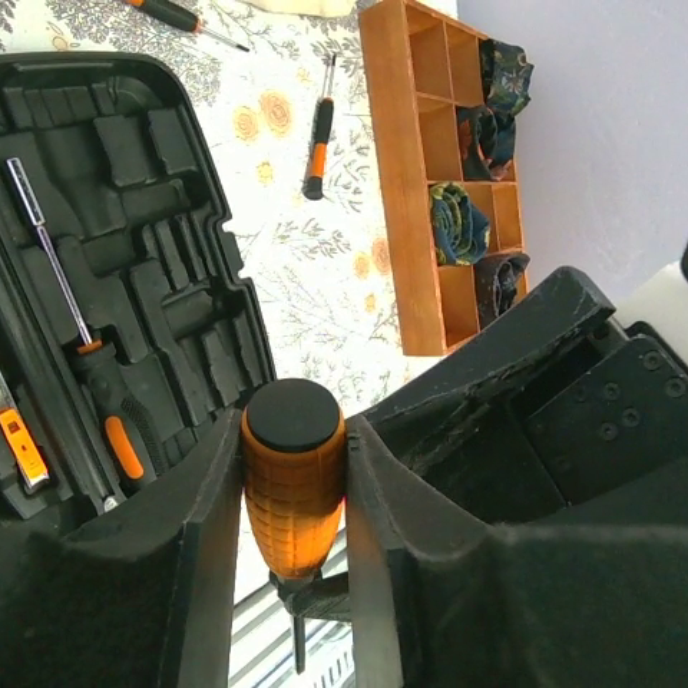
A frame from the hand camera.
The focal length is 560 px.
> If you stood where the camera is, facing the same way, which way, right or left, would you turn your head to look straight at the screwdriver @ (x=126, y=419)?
Left
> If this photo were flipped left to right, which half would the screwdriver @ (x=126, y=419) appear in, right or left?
Right
